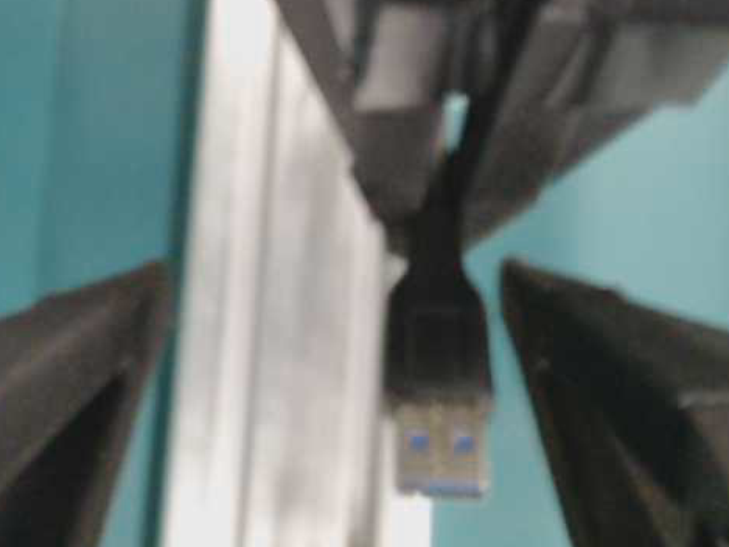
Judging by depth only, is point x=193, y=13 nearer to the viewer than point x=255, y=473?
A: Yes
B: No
B
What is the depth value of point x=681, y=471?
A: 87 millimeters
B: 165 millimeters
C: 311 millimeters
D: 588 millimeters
A
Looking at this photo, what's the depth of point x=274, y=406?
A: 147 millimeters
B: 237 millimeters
B
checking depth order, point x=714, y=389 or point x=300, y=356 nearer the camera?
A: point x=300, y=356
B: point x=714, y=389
B
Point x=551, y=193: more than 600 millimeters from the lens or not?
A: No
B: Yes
A
